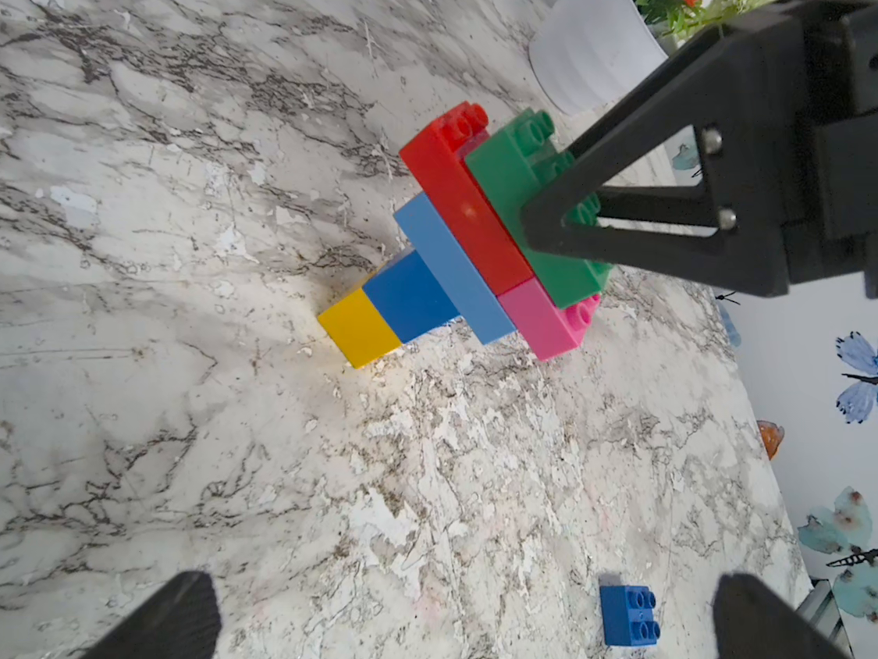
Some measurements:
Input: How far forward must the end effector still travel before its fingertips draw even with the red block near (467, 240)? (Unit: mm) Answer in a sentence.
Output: The red block near (467, 240) lies ahead of the gripper tips, along the gripper axis, by 112 mm.
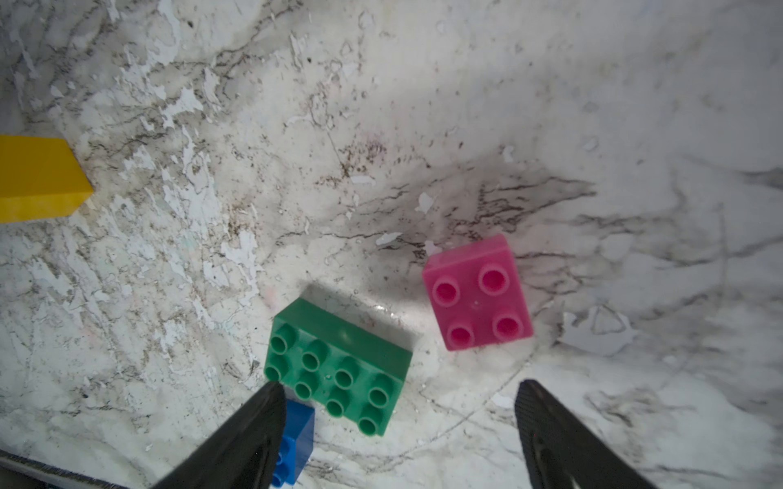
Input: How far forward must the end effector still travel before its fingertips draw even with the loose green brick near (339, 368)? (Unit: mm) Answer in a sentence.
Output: The loose green brick near (339, 368) lies ahead of the gripper tips, along the gripper axis, by 18 mm.
